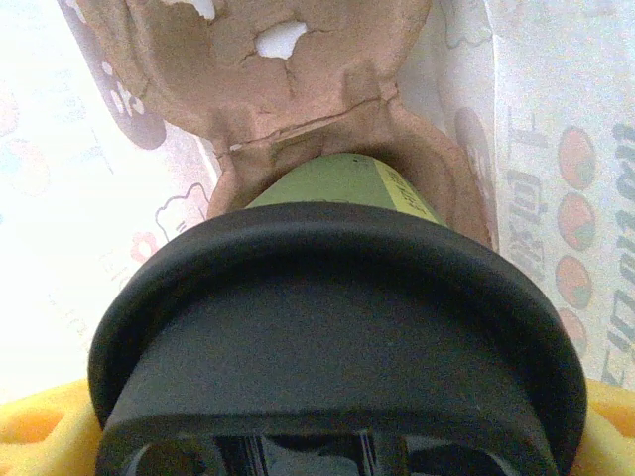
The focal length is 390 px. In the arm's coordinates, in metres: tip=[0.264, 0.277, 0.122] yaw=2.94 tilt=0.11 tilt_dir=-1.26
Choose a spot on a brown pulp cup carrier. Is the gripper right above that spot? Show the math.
Brown pulp cup carrier: pixel (298, 89)
Going straight down, the gripper lands at: (325, 386)
Error right in the image ≈ -0.015 m
Error up in the image ≈ 0.066 m
Image right, in the arm's axes = (cos(yaw), sin(yaw)) = (cos(2.94), sin(2.94)) = (-0.980, 0.200)
Image up, in the arm's axes = (-sin(yaw), cos(yaw)) = (-0.200, -0.980)
Move = error right * image right + error up * image up = -0.015 * (-0.980, 0.200) + 0.066 * (-0.200, -0.980) = (0.001, -0.068) m
Target = tip + move = (0.264, 0.277) + (0.001, -0.068) = (0.265, 0.209) m
Distance to move = sqrt(0.001^2 + (-0.068)^2) = 0.068 m
Lined up (within 0.02 m)? 0.068 >= 0.02, so no
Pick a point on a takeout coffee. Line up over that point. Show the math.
Takeout coffee: pixel (342, 183)
Going straight down, the gripper lands at: (325, 386)
Error right in the image ≈ 0.004 m
Error up in the image ≈ 0.042 m
Image right, in the arm's axes = (cos(yaw), sin(yaw)) = (cos(2.94), sin(2.94)) = (-0.980, 0.200)
Image up, in the arm's axes = (-sin(yaw), cos(yaw)) = (-0.200, -0.980)
Move = error right * image right + error up * image up = 0.004 * (-0.980, 0.200) + 0.042 * (-0.200, -0.980) = (-0.012, -0.040) m
Target = tip + move = (0.264, 0.277) + (-0.012, -0.040) = (0.252, 0.237) m
Distance to move = sqrt((-0.012)^2 + (-0.040)^2) = 0.042 m
Already lined up (within 0.02 m)? 0.042 >= 0.02, so no
